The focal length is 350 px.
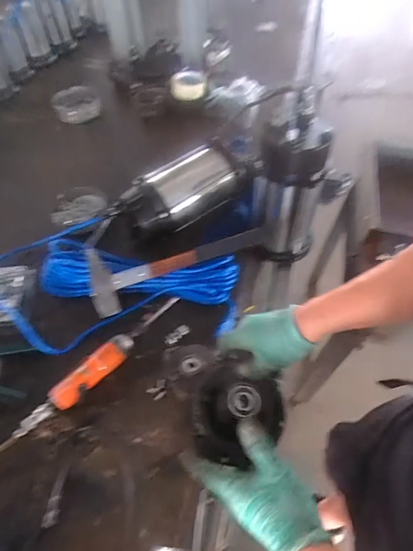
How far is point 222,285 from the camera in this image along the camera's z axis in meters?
0.661

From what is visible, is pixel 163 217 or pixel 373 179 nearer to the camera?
pixel 163 217

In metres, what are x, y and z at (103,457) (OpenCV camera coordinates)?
(-0.150, 0.265, 0.510)

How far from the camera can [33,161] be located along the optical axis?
3.246 ft

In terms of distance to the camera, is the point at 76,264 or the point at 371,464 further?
the point at 76,264

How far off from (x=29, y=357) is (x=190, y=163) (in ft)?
1.620

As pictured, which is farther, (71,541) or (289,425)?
(289,425)

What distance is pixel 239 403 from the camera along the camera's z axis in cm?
45.5

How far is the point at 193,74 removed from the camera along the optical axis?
1.063 metres

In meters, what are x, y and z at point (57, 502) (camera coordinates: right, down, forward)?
(-0.201, 0.307, 0.473)

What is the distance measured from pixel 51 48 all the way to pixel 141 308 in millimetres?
1240

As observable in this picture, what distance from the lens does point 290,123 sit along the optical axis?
577 mm

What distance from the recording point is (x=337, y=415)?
1.331 m

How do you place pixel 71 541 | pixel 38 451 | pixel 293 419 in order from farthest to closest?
1. pixel 293 419
2. pixel 38 451
3. pixel 71 541

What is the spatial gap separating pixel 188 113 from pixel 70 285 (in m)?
0.729

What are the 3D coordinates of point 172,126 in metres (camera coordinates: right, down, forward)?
(-0.113, -0.491, 1.153)

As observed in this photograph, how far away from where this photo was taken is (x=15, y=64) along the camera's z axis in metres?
1.239

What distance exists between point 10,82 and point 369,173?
1198 mm

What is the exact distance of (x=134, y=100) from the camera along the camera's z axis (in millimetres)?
1090

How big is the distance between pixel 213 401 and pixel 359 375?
38.29 inches

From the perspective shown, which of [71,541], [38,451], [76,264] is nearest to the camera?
[71,541]

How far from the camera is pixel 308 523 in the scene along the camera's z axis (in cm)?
33.6

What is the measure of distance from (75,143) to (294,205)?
29.69 inches
